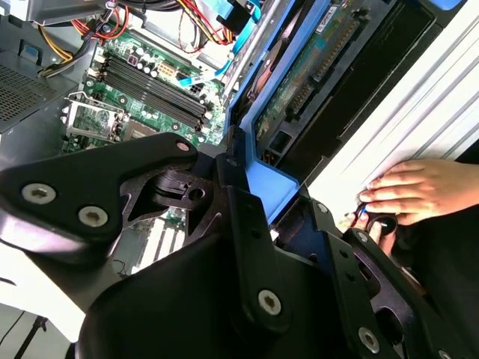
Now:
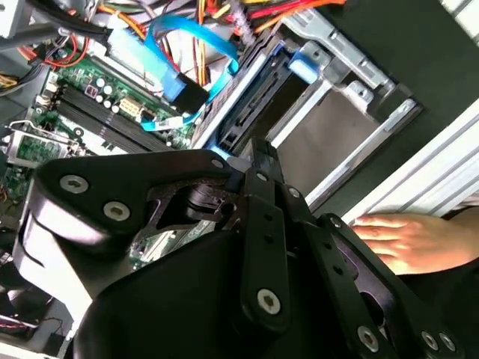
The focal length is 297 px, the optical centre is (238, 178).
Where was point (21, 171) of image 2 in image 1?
[77, 141]
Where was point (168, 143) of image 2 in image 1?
[201, 102]
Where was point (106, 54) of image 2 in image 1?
[142, 27]
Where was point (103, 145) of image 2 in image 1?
[145, 109]
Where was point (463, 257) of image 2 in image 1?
out of view
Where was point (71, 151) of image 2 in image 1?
[117, 118]
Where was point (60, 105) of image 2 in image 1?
[107, 76]
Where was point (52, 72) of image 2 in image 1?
[98, 47]
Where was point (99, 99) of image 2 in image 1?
[140, 67]
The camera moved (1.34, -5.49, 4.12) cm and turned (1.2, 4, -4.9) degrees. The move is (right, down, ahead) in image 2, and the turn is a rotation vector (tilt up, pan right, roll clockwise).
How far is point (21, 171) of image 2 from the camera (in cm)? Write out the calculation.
Match in image 1: (77, 141)
Lens distortion: small
Without the rotation = (77, 141) rotated by (-1.2, -4, 4.9) degrees = (53, 131)
Parallax in y = 131 − 171 = -40 px
Pixels from centre = 131 − 178 = -47 px
Depth = (focal length × move down − pixels from centre × move ahead) / parallax = (297 × (-5.49) − (-47) × 4.12) / (-40) = (-1630.53 − (-193.64)) / (-40) = -1436.89 / (-40) = 35.9 cm
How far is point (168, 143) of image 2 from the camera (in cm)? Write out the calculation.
Match in image 1: (201, 102)
Lens distortion: small
Without the rotation = (201, 102) rotated by (-1.2, -4, 4.9) degrees = (186, 104)
Parallax in y = 104 − 143 = -39 px
Pixels from centre = 104 − 178 = -74 px
Depth = (focal length × move down − pixels from centre × move ahead) / parallax = (297 × (-5.49) − (-74) × 4.12) / (-39) = (-1630.53 − (-304.88)) / (-39) = -1325.65 / (-39) = 34.0 cm
